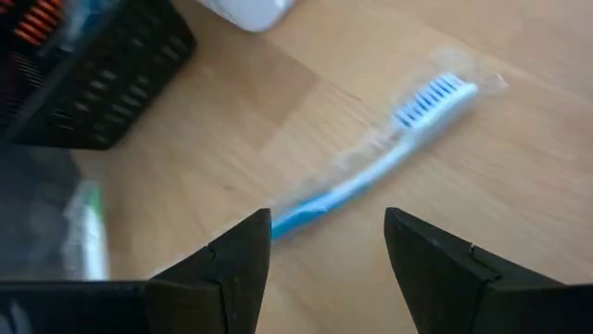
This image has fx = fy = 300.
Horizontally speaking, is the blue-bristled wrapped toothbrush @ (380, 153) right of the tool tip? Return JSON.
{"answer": true}

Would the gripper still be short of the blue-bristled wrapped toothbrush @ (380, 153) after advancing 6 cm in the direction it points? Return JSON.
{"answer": false}

